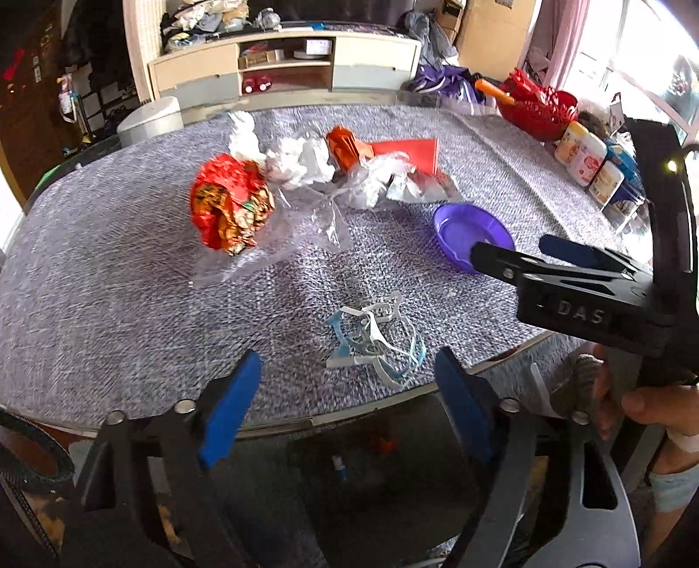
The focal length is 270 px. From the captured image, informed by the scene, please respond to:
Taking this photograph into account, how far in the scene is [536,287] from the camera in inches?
3.75

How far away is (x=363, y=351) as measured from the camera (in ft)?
0.50

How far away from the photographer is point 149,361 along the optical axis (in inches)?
5.11

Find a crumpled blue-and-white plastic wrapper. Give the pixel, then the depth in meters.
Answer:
(375, 337), 0.157 meters

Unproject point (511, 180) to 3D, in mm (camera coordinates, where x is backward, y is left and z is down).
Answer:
(-290, -211, -132)

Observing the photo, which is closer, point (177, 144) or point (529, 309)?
point (529, 309)

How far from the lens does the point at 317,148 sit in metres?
0.17

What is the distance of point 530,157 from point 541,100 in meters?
0.20

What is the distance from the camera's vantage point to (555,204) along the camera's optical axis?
0.918 feet

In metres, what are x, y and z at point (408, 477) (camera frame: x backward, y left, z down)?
(-0.386, -0.106, 0.357)

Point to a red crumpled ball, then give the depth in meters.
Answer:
[229,206], 0.135 meters

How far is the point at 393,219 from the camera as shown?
21.8 centimetres

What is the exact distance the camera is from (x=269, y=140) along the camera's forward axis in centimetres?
27.5

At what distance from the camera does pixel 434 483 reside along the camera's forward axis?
1.259 feet

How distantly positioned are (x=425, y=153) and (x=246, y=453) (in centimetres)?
54.2

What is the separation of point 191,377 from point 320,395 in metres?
0.08

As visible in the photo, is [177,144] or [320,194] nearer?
[320,194]

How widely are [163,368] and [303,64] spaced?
156.2 cm

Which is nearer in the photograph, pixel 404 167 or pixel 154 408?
pixel 154 408

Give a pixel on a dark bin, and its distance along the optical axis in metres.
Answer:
[371, 472], 0.389 metres
